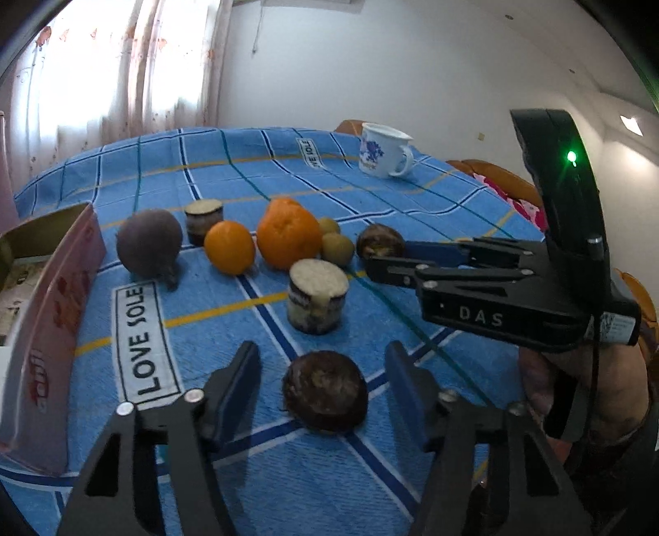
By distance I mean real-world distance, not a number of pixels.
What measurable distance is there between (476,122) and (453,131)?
350 millimetres

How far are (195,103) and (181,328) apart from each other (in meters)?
2.242

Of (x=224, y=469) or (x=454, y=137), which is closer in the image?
(x=224, y=469)

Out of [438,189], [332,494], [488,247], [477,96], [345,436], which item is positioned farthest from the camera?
[477,96]

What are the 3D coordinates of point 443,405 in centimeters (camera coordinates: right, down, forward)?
(3.9, 4.0, 6.8)

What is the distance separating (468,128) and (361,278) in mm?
3012

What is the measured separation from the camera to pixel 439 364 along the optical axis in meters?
0.134

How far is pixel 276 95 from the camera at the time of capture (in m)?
1.930

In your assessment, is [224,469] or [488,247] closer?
[224,469]

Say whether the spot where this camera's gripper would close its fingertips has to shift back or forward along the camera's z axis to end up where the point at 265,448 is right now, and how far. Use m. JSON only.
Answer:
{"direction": "back", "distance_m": 0.044}

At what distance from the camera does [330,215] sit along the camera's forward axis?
26.5 cm

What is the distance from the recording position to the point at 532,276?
9.1 centimetres

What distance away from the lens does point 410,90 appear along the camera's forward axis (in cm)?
187.7

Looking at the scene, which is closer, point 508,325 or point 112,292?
point 508,325

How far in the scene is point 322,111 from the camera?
2.060 m

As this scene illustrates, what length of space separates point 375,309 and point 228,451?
4.83 inches

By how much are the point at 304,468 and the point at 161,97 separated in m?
1.959

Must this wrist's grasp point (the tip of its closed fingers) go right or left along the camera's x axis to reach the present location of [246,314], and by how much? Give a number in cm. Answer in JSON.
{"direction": "left", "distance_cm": 4.4}

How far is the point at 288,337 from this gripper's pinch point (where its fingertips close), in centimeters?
1.9

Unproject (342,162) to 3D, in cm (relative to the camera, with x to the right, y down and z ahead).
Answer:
(4.1, -24.2, 46.9)

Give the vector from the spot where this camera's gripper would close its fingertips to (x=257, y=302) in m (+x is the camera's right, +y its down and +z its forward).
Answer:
(-0.040, -0.022, 0.021)

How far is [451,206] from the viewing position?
375mm

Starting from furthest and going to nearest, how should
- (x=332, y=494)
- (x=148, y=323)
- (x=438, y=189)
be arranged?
(x=438, y=189) → (x=148, y=323) → (x=332, y=494)

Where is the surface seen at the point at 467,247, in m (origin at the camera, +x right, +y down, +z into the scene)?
(0.109, -0.026, 0.165)

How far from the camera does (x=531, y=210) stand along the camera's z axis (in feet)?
6.857

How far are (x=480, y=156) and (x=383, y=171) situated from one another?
2.832 metres

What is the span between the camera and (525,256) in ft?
0.391
